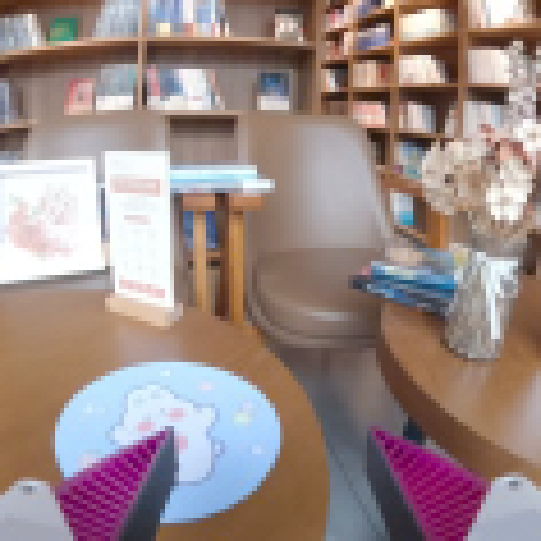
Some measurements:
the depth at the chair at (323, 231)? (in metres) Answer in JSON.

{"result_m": 1.184}

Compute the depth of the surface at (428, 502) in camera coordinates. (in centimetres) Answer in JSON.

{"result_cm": 9.5}

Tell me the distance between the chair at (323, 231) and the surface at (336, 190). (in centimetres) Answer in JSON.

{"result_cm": 13.7}

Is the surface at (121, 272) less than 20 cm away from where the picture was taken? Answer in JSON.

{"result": false}

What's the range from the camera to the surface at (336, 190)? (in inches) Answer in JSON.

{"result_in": 47.2}

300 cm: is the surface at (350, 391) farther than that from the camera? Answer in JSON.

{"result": false}

